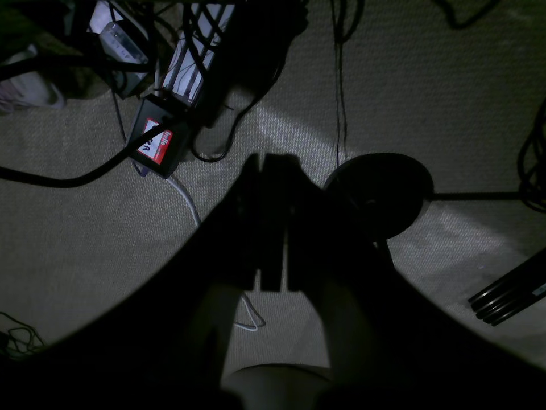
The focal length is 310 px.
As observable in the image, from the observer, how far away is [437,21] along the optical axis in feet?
1.62

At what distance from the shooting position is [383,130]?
59.6 cm

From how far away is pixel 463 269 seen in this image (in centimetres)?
75.7

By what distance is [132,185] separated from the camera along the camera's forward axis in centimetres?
72.2

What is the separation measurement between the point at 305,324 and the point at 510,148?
0.66 metres

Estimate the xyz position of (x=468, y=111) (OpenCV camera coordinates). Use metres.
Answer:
(0.357, -0.171, 0.560)

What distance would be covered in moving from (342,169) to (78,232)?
68.8 centimetres

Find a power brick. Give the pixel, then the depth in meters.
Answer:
(157, 142), 0.579 meters

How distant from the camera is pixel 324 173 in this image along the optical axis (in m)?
0.66

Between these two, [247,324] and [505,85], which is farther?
[247,324]

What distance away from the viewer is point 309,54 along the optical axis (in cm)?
54.4

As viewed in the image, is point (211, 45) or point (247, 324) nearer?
point (211, 45)

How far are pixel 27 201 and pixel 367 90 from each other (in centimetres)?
83.3

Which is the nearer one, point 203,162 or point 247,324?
point 203,162

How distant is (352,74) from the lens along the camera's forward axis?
0.55m

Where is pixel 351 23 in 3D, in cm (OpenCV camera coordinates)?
(12.9, -29.8, 50.9)

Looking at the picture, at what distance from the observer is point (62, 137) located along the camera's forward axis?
0.68m

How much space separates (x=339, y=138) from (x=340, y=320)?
580 mm
